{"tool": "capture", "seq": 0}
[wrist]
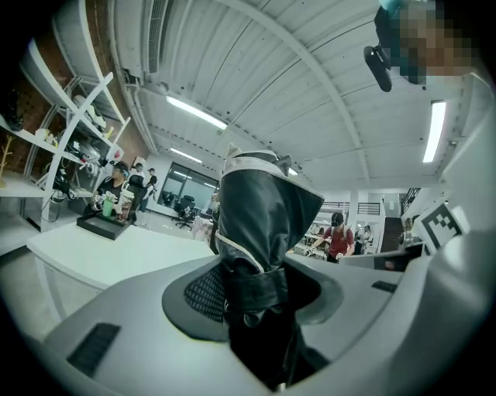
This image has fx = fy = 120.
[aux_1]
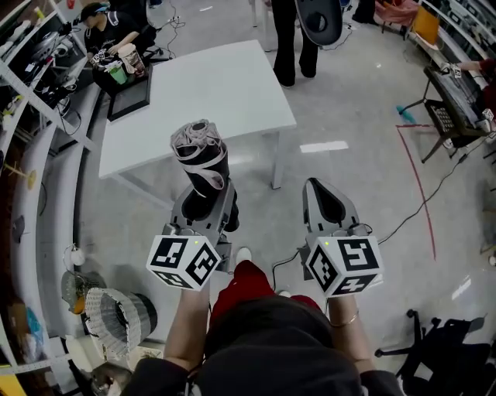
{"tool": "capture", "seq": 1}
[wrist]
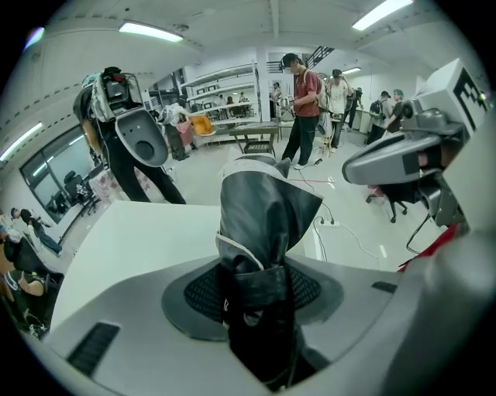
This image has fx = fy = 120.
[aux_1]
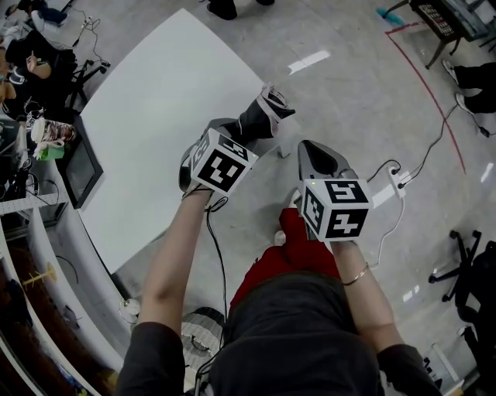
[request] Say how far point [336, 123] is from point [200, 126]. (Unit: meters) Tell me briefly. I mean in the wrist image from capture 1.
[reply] Straight line: 2.93 m.
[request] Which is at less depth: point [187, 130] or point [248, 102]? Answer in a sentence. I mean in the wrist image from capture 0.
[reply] That's point [248, 102].
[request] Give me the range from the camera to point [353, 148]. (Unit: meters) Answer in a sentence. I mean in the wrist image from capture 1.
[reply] The camera is 2.29 m from point [353, 148].
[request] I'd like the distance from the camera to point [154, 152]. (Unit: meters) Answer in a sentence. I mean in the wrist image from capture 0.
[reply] Point [154, 152] sits about 3.73 m away.
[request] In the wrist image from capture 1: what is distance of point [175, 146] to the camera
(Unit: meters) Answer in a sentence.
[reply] It's 2.43 m away.
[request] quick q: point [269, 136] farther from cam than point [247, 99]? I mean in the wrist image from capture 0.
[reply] yep
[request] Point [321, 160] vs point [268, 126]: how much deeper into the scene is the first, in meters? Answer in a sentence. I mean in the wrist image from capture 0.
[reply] Depth difference is 0.46 m.
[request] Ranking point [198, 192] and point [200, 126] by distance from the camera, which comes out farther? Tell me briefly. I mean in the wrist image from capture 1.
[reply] point [200, 126]
